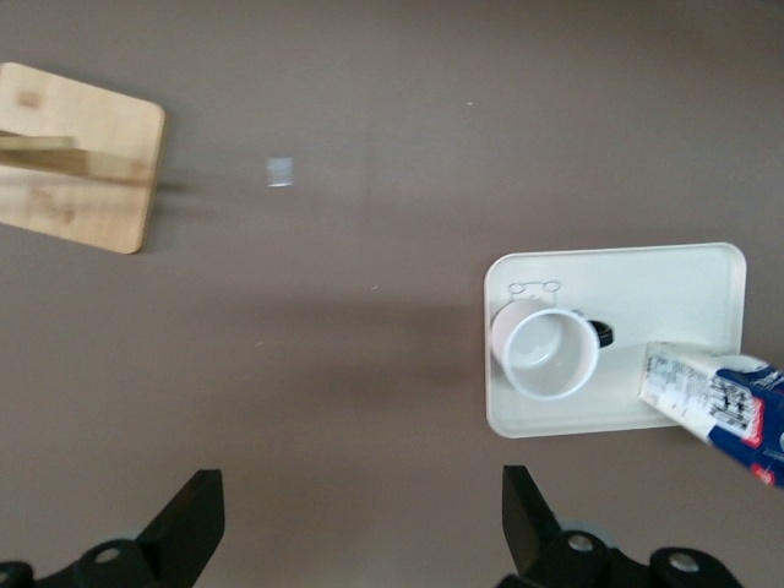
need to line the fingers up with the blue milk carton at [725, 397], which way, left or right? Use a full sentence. Relative to the end effector, the blue milk carton at [725, 397] falls on the right.
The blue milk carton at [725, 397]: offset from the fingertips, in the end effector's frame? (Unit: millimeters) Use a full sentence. Go 330 mm to the right, 58 mm down and 289 mm forward.
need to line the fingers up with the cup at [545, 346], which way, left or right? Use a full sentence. Relative to the end effector, the cup at [545, 346] falls on the right.
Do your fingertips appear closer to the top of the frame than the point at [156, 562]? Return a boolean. True.
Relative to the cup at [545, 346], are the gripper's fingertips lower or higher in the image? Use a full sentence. The gripper's fingertips are lower in the image.
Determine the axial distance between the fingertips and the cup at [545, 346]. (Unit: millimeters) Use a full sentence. The fingertips would come level with the cup at [545, 346] after a forward move of 396 mm.
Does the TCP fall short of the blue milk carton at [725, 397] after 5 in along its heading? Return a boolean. True
